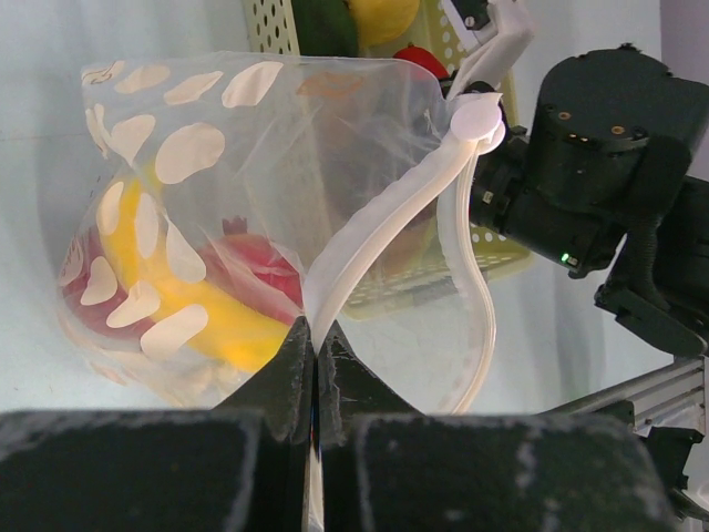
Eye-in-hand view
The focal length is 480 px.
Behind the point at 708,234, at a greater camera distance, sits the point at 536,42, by 32.6 centimetres.
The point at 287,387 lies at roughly 8.9 centimetres from the camera.
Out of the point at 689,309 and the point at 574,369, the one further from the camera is the point at 574,369.
